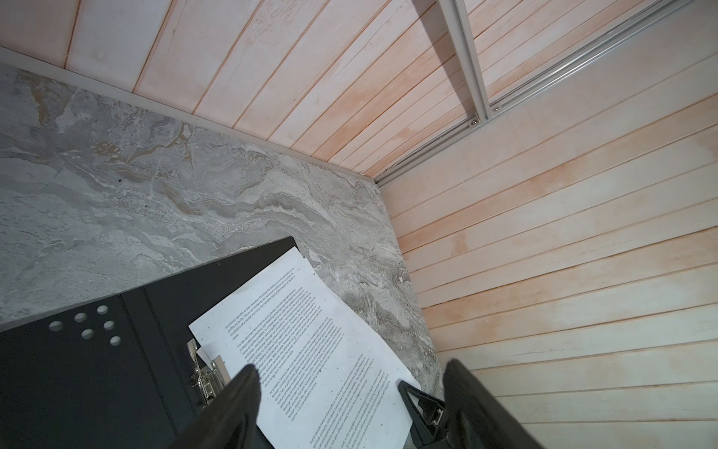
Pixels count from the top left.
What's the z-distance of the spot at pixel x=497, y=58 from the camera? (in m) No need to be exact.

It's 0.57 m away.

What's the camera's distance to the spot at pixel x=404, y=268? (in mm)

It's about 807 mm away.

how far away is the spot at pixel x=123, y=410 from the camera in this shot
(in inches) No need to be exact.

Looks like 9 in.

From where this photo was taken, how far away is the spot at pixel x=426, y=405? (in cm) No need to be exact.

Approximately 41 cm.

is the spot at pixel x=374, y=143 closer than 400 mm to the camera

No

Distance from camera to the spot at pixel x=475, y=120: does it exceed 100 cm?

No

